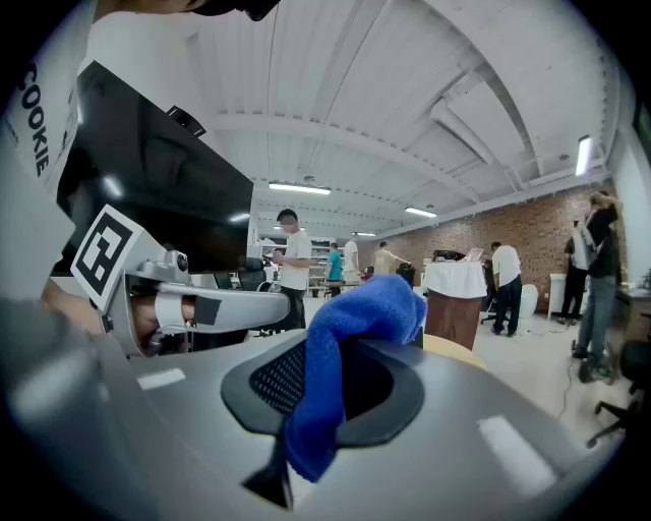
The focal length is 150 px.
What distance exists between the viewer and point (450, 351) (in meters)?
0.480

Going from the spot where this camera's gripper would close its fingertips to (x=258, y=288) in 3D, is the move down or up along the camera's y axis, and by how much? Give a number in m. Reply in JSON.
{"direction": "down", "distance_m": 0.324}

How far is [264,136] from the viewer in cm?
188.0

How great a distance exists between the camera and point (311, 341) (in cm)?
7.6

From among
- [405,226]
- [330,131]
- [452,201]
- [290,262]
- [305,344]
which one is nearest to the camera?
[305,344]

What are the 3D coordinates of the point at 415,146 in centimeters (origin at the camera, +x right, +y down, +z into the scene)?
(141.1, -174.9, 193.7)

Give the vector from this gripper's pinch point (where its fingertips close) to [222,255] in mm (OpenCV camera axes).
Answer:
(-648, -52, 747)

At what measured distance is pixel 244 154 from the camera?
219.3cm

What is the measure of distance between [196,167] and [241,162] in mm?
2384

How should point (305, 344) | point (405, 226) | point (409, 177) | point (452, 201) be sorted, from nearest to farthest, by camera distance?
point (305, 344) → point (409, 177) → point (452, 201) → point (405, 226)

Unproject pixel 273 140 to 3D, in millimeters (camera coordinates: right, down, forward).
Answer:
(-835, -1784, 1987)

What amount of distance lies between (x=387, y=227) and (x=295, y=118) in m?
4.941

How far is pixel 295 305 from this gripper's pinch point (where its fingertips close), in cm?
150.0

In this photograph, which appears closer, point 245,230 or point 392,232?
point 245,230

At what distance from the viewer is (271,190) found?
3.572 metres

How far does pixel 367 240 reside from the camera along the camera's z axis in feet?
19.300

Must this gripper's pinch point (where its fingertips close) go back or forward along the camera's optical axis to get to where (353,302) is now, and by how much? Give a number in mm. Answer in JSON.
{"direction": "back", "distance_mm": 25}

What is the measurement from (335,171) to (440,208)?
3454 mm

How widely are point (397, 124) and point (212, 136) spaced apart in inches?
98.12

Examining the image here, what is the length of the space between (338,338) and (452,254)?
6.500 ft

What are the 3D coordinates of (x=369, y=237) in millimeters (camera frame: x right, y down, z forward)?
(1703, -722, 5954)

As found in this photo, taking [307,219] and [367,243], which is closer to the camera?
[307,219]

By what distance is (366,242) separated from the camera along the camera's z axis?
5872mm

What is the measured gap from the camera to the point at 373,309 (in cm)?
7.9

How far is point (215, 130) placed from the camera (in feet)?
4.809

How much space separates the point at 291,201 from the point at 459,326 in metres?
4.452
